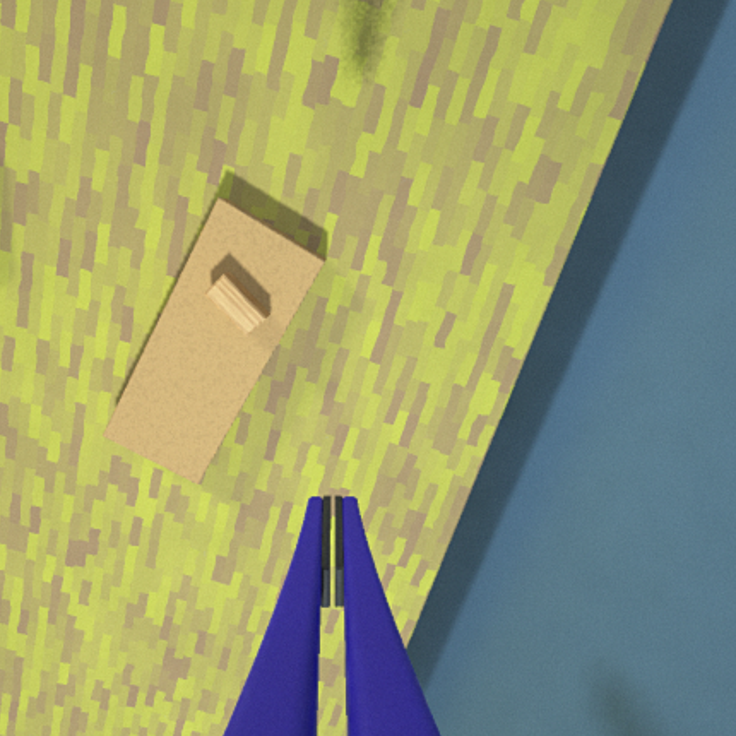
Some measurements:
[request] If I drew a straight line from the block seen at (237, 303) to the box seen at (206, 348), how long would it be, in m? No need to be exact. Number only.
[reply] 0.05
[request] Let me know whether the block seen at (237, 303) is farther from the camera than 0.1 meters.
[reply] Yes
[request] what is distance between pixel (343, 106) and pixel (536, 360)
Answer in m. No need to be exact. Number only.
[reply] 0.27
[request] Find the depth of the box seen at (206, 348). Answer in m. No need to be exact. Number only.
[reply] 0.31
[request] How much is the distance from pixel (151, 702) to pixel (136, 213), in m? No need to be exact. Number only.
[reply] 0.43
